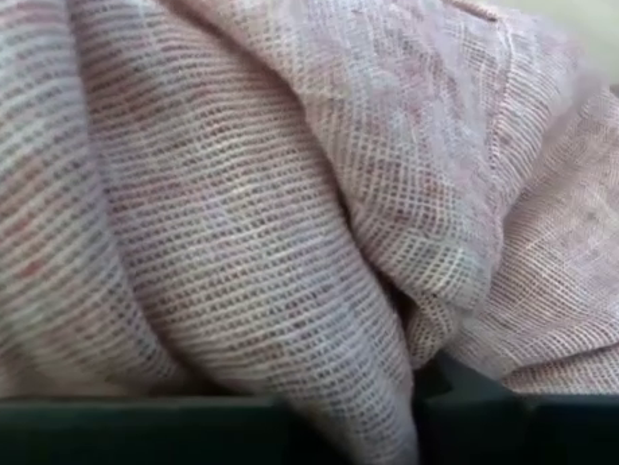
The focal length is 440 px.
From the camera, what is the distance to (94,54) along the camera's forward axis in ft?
0.194

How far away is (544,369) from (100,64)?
10.2 cm

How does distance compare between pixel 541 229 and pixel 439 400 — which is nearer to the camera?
pixel 439 400

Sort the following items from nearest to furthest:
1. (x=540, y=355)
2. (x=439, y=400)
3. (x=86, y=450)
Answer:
(x=86, y=450)
(x=439, y=400)
(x=540, y=355)

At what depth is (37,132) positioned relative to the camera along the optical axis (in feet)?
0.170

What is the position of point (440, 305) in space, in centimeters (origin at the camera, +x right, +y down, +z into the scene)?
(2.2, 1.2, 7.3)

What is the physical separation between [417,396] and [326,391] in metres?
0.013

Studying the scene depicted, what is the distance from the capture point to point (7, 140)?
5.1 centimetres

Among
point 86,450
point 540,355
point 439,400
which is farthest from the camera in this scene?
point 540,355

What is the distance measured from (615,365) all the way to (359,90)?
0.269 ft

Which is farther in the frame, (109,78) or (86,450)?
(109,78)

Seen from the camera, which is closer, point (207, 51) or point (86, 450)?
point (86, 450)

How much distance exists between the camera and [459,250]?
0.072 m

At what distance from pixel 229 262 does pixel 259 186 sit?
1.2cm

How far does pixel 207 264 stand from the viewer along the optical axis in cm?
6.1

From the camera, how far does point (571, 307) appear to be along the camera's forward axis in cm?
9.8

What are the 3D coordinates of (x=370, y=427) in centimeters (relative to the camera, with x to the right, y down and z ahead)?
(0.8, 2.7, 6.0)

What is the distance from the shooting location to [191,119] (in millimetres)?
64

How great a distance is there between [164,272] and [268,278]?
1.5 cm

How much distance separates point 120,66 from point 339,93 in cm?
3.2

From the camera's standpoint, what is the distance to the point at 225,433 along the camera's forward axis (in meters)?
0.035

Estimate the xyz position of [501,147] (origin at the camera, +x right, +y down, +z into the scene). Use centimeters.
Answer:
(3.8, -1.7, 8.9)

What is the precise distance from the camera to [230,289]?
0.197 feet
